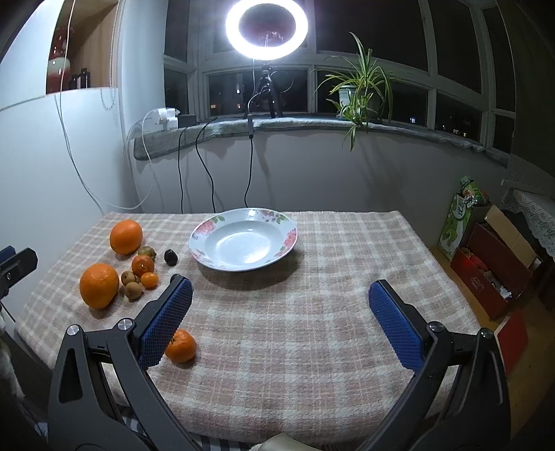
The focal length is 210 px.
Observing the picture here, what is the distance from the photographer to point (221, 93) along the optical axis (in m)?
1.207

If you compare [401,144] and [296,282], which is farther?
[401,144]

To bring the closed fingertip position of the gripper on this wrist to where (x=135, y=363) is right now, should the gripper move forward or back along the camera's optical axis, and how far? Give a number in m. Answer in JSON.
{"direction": "back", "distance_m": 0.086}

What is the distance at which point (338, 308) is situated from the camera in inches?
9.57

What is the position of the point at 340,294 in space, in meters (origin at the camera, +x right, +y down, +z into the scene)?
(0.081, 0.101, 0.265)

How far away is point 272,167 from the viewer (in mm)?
618

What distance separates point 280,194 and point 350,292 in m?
0.440

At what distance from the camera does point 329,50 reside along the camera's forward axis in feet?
3.342

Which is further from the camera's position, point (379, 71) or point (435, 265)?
point (379, 71)

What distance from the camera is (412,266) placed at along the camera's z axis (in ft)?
0.983

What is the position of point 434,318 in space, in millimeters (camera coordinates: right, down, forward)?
(204, 130, 202)

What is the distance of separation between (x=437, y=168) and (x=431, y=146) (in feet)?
0.285

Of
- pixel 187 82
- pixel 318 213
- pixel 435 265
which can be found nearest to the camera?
pixel 435 265

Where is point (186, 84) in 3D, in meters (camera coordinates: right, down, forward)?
(-0.583, -0.846, 1.061)

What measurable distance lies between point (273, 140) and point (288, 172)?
10.6 centimetres

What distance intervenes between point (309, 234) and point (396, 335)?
0.332m

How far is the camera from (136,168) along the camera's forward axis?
2.033 feet

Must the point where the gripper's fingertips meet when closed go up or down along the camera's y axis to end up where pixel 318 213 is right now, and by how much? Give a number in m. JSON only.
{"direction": "up", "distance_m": 0.050}

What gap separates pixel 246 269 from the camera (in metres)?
0.272

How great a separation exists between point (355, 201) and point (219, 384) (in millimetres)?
625

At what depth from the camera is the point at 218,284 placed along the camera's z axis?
0.958 feet

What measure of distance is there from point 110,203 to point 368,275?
2.358ft

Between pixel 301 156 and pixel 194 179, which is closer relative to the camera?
pixel 301 156

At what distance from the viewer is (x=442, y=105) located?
106.9cm

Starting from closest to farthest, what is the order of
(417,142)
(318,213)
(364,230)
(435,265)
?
(435,265)
(364,230)
(318,213)
(417,142)

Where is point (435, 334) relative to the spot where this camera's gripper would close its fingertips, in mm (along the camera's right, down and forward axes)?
(57, 6, -74)

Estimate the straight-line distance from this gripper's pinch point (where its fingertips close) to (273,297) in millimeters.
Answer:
157
